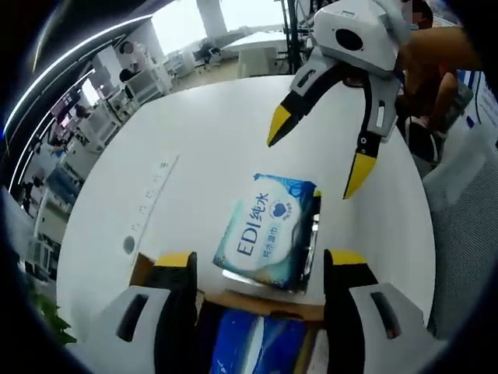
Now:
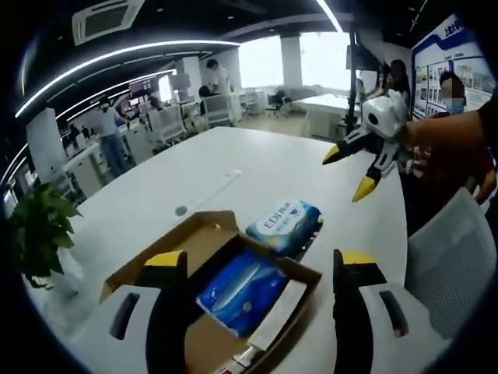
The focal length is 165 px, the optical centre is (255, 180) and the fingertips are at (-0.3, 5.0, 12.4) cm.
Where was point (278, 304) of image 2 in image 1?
[314, 362]
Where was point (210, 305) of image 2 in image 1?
out of view
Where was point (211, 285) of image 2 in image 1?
[216, 362]
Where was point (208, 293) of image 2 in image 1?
[218, 369]
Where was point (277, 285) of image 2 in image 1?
[299, 340]
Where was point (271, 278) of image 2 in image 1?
[289, 335]
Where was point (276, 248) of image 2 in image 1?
[274, 283]
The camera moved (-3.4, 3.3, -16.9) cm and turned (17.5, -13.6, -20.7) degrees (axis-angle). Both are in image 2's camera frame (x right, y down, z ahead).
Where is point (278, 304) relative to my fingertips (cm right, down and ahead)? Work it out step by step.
Match in image 1: (314, 362)
Lens distortion: too large to triangulate
Estimated depth ~ 17.8 cm
Right of the camera ~ 3.1 cm
Down from the camera ~ 16.9 cm
Offset = (right, down, depth) - fingertips = (3.1, 16.9, 17.8) - (-0.3, 5.0, 12.4) = (3.4, 11.9, 5.4) cm
If I closed now, would that point be between the fingertips? no
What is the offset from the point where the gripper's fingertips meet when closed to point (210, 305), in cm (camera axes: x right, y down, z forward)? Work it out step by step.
Match in image 1: out of view, so can't triangulate
Estimated depth ~ 18.5 cm
Right of the camera ~ -6.7 cm
Down from the camera ~ 18.3 cm
Offset = (right, down, depth) - fingertips = (-6.7, 18.3, 18.5) - (-0.3, 5.0, 12.4) = (-6.4, 13.3, 6.1) cm
If I closed now, would that point be between the fingertips? no
